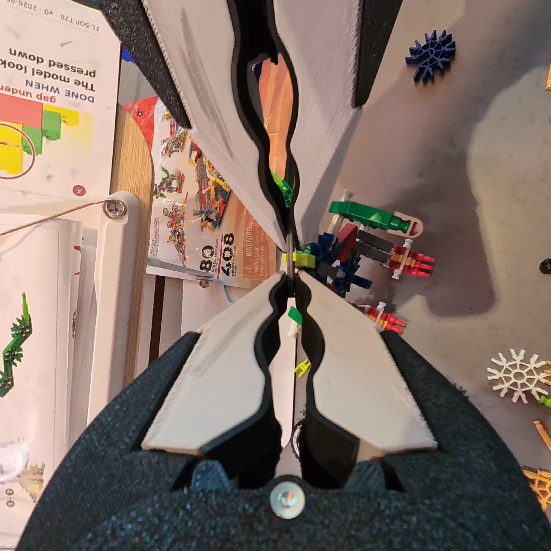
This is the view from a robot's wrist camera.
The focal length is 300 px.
does the point at (x=150, y=390) exceed 100 millimeters in distance from the camera
No.

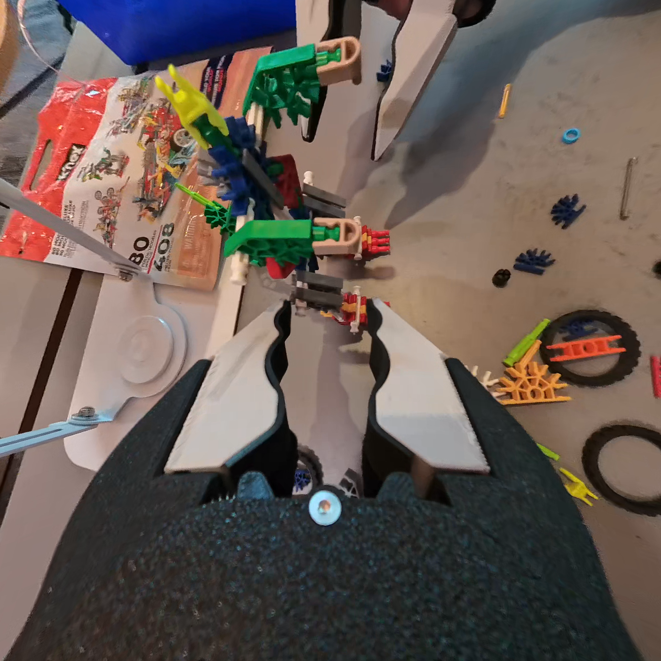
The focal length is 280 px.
does the point at (x=499, y=442) exceed 100 millimeters in distance from the camera
No.

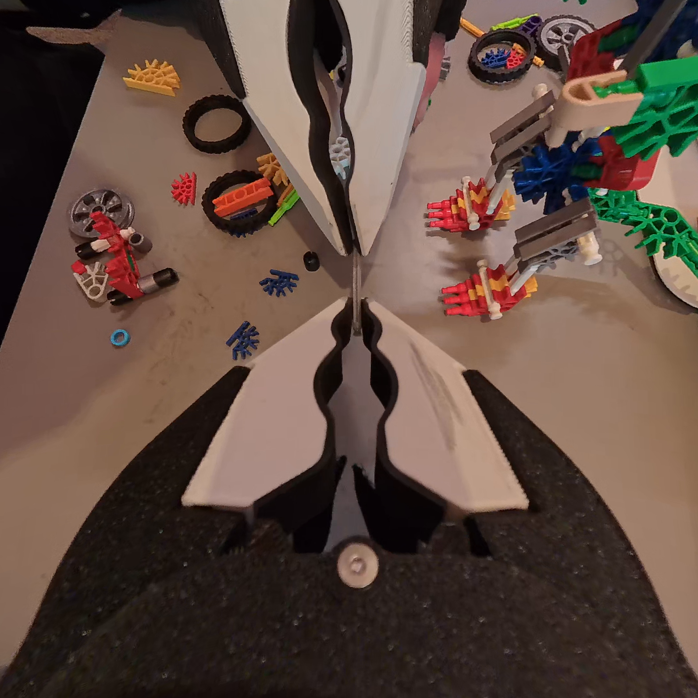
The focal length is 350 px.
does the point at (x=678, y=334) exceed 100 millimeters in distance from the camera
Yes.

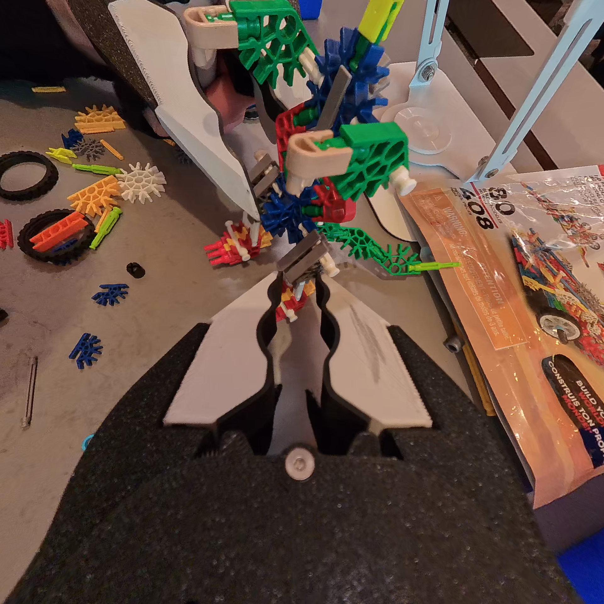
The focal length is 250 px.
does the point at (x=510, y=357) exceed 100 millimeters in distance from the camera
Yes.

